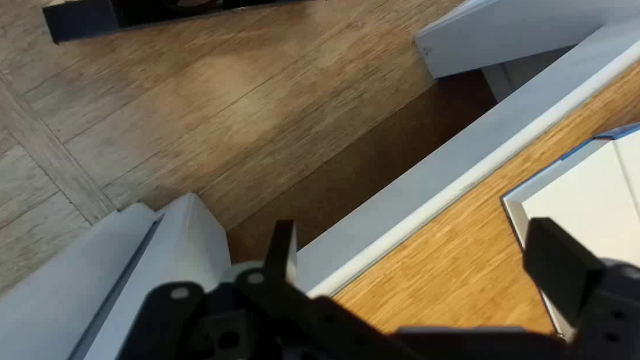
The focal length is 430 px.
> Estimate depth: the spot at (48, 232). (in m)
Close to 1.070 meters.
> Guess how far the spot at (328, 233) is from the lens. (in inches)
Roughly 23.9 inches.
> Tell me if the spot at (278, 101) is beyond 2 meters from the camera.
No.
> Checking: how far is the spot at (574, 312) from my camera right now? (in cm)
It's roughly 12.6 centimeters from the lens.
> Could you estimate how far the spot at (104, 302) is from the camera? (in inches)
It's 20.7 inches away.
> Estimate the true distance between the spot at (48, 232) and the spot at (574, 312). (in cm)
Approximately 120.9 centimeters.
